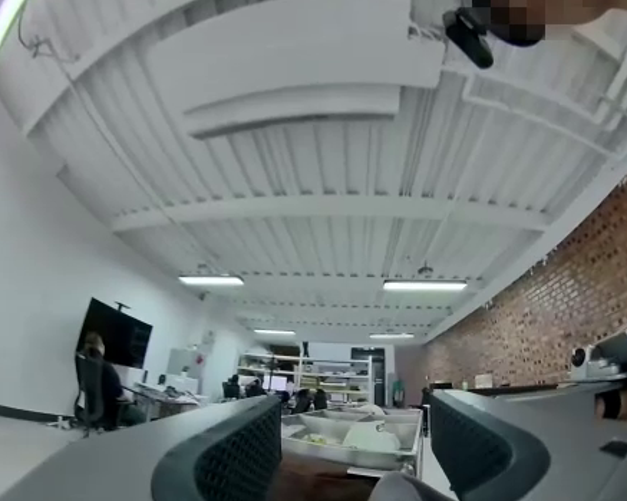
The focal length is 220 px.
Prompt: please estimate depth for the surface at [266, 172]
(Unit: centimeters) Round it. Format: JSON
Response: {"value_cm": 209}

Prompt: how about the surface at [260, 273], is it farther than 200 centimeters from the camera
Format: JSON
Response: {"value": true}

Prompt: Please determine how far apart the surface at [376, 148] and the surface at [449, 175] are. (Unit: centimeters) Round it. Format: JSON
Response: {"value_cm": 73}

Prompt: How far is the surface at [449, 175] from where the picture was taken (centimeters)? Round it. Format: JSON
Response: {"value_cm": 171}

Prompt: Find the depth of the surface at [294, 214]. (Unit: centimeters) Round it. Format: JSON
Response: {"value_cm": 222}

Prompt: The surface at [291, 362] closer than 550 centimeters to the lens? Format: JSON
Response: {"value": true}

